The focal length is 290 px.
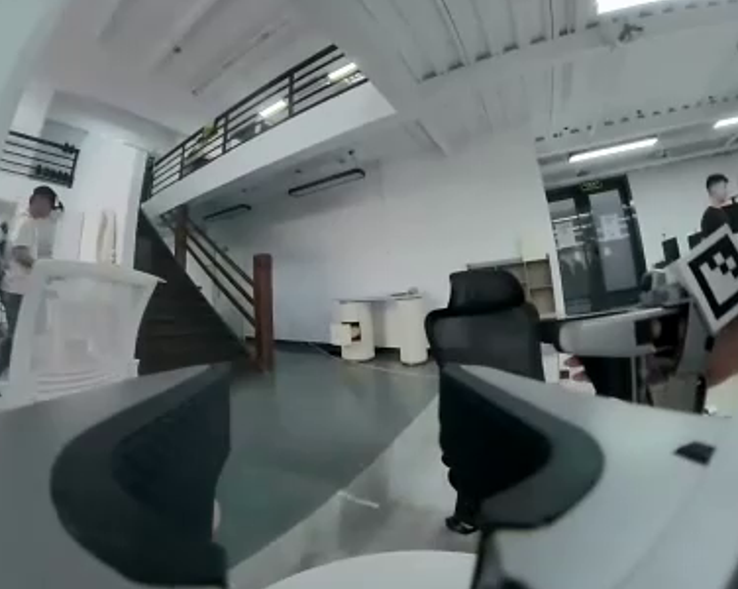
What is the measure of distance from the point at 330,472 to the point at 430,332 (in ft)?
2.67

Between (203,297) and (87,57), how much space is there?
4538 mm

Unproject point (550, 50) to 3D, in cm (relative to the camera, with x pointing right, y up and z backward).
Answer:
(162.3, 194.4, -177.7)

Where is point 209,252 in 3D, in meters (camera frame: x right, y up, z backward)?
(-2.365, 0.553, -4.000)

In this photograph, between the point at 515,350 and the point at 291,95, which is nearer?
the point at 515,350

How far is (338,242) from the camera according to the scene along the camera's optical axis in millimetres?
3968

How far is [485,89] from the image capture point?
2.50 metres

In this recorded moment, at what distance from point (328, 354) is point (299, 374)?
39.14 inches

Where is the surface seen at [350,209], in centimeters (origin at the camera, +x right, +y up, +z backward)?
(-24.5, 115.4, -390.5)

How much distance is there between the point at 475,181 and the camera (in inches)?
130.72

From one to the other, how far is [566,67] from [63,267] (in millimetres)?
3896

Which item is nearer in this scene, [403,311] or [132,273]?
[132,273]

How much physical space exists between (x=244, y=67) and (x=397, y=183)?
3250 mm

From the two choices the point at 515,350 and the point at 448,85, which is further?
the point at 448,85

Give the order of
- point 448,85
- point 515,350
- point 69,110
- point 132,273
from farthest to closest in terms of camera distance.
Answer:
point 69,110 > point 448,85 > point 515,350 > point 132,273

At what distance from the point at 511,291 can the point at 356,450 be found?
1106 millimetres

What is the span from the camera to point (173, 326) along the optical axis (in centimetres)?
279.8

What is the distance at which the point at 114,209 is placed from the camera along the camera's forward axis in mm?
1948

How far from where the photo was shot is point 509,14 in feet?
5.00

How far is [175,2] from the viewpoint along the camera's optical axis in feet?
7.29

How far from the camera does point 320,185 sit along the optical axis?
378.1 cm

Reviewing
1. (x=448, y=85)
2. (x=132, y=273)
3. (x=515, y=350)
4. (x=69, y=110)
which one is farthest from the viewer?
(x=69, y=110)

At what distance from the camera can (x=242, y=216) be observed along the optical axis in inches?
184.26
